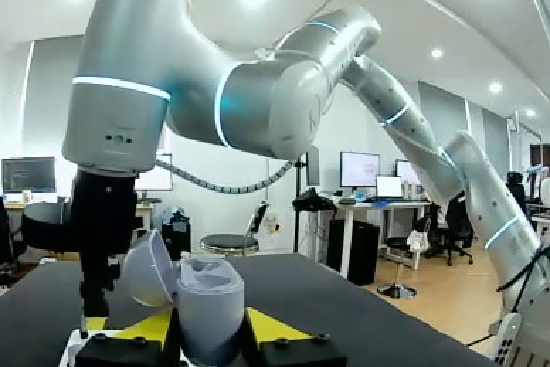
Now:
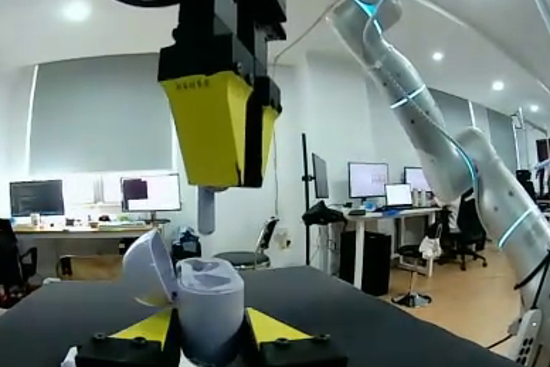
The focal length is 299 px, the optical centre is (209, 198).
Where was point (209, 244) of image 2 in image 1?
[199, 225]
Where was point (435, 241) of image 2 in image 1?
[423, 235]
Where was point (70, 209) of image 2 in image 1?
[61, 186]
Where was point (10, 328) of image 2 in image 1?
[7, 315]
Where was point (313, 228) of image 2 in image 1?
[303, 215]
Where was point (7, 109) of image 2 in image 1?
[1, 85]
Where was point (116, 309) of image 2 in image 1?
[112, 292]
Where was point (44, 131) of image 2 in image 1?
[38, 107]
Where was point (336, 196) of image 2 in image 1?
[327, 183]
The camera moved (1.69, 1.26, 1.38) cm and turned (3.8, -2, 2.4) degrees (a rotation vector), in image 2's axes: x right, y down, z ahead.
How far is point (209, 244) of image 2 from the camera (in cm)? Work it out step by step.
In image 1: (199, 225)
Lens distortion: small
Corrected for the turn = (199, 225) rotated by (-3.8, 2, -2.4) degrees = (211, 245)
Parallax in x = 211 − 209 = 2 px, too small to triangulate
Depth ≈ 286.7 cm
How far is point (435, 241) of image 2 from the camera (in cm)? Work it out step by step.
In image 1: (423, 235)
Lens distortion: too large to triangulate
Depth ≈ 171.0 cm
